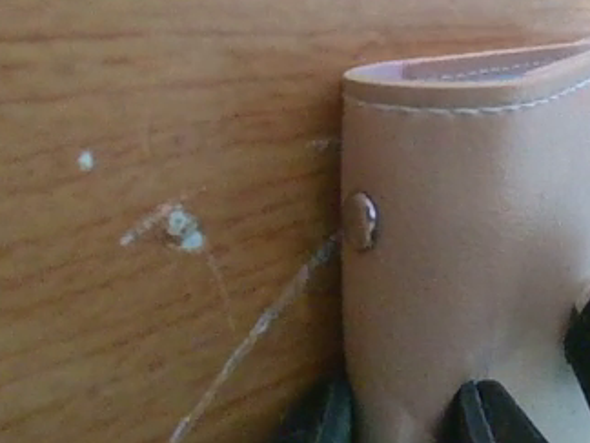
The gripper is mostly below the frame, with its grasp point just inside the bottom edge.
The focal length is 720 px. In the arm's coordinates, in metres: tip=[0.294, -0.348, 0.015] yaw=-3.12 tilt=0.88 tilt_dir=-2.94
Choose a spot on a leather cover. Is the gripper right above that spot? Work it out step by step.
Leather cover: at (507, 166)
Going straight down, the gripper lands at: (399, 425)
Error right in the image: about 0.008 m
Error up in the image: about 0.037 m
Image right, in the arm's axes = (cos(yaw), sin(yaw)) = (cos(-3.12), sin(-3.12)) = (-1.000, -0.022)
Image up, in the arm's axes = (-sin(yaw), cos(yaw)) = (0.022, -1.000)
Move = error right * image right + error up * image up = 0.008 * (-1.000, -0.022) + 0.037 * (0.022, -1.000) = (-0.007, -0.037) m
Goal = tip + move = (0.294, -0.348) + (-0.007, -0.037) = (0.287, -0.385) m
Length of the move = sqrt((-0.007)^2 + (-0.037)^2) = 0.038 m
Lined up (within 0.02 m)? 0.038 >= 0.02, so no
